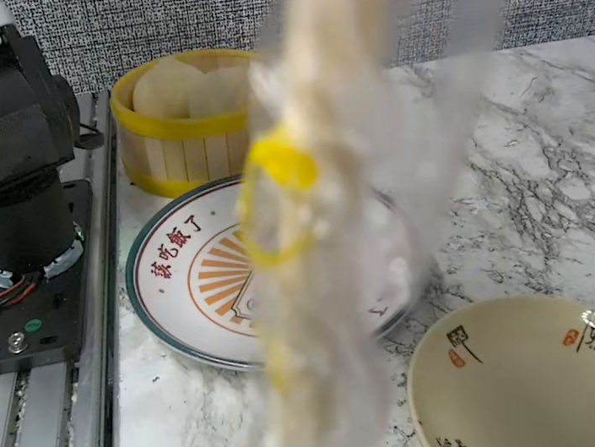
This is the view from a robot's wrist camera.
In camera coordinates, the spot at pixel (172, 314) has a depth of 14.5 in.
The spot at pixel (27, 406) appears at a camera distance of 12.8 in.
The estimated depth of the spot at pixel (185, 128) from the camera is 18.3 in.
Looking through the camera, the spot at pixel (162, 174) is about 19.3 in away.
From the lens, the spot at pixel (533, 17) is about 31.6 in away.
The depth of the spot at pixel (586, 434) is 11.6 in.
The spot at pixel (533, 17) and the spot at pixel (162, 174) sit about 22.9 in from each other.
